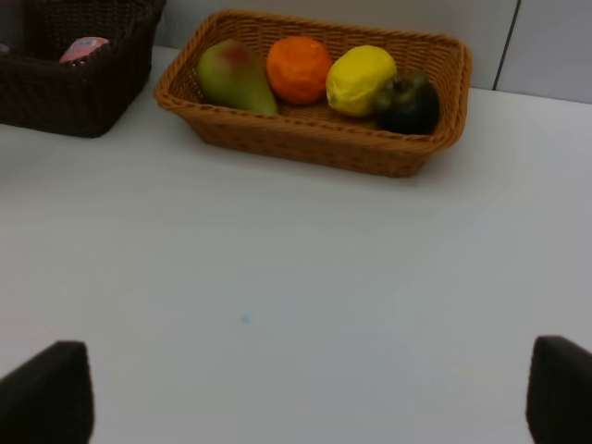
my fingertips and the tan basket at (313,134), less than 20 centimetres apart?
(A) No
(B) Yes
A
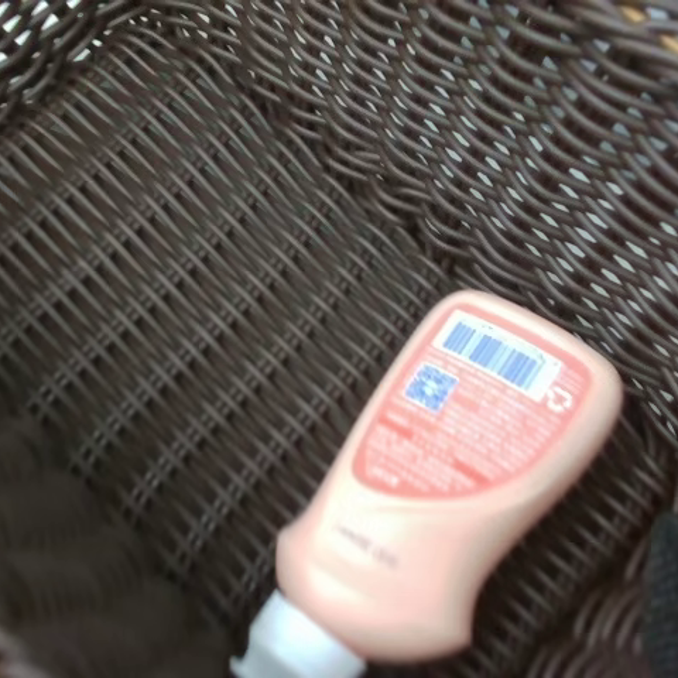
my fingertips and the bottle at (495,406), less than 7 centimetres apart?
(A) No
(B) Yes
A
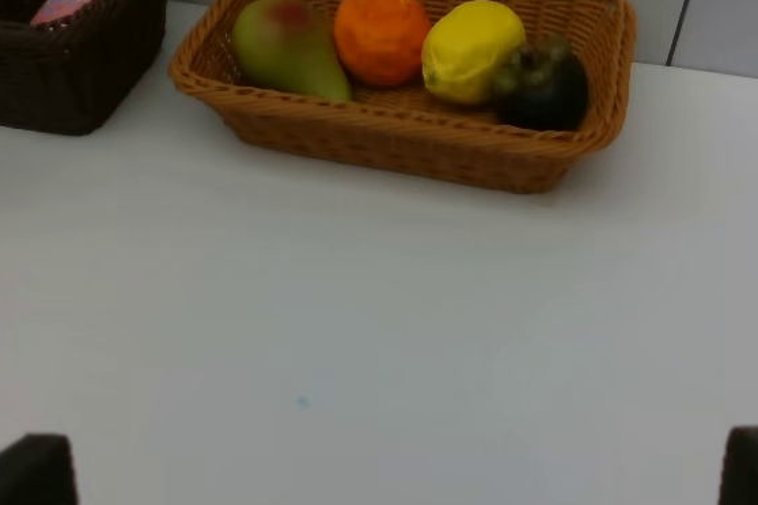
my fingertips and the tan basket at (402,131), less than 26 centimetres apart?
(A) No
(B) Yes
A
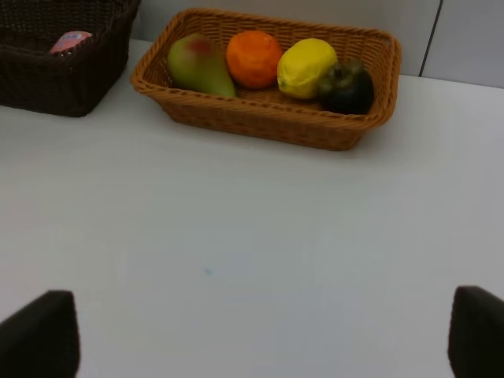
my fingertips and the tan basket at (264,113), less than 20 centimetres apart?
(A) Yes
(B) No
B
